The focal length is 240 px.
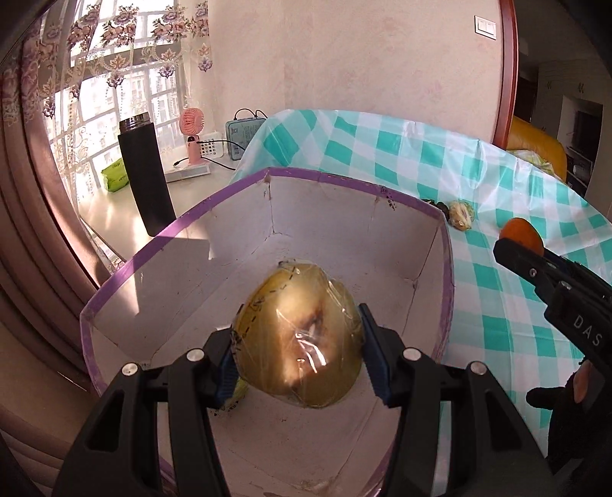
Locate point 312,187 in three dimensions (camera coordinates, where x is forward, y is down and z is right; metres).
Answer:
(0.315, -0.088, 0.010)

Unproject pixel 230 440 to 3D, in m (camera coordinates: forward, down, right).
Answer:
(0.162, 0.179, -0.071)

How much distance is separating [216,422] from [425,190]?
0.57 m

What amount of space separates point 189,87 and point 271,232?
0.96 m

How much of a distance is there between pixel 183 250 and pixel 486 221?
60.6cm

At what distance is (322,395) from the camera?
0.08 m

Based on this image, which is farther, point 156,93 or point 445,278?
point 156,93

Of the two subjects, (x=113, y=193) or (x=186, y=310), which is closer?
(x=186, y=310)

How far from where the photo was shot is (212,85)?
77.7cm

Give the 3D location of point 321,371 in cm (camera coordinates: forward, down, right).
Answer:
(8.2, 4.6, 0.6)

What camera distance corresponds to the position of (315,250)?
0.36 meters

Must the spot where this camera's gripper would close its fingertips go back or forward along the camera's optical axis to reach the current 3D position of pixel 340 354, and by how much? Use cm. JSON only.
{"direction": "back", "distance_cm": 4.3}

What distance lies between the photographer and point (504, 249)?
118mm

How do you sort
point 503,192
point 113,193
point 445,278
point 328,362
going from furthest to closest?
point 113,193
point 503,192
point 445,278
point 328,362

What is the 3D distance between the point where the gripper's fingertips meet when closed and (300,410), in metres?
0.13

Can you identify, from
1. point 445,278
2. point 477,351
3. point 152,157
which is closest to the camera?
point 445,278

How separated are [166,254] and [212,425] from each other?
18.4cm

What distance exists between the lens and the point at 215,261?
0.29m

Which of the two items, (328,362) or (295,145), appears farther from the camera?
(295,145)

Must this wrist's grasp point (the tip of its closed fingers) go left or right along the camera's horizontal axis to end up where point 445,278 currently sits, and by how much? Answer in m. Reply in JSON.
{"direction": "right", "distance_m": 0.116}

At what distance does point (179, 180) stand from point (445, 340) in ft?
2.20

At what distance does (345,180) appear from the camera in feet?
0.95

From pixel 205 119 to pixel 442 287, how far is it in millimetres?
1111

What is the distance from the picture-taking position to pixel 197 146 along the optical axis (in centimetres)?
62.4

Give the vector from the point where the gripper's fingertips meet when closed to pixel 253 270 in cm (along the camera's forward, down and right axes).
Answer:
(20.1, -0.9, -7.4)

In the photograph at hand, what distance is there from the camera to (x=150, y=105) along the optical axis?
0.72m

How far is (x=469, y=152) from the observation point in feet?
1.46
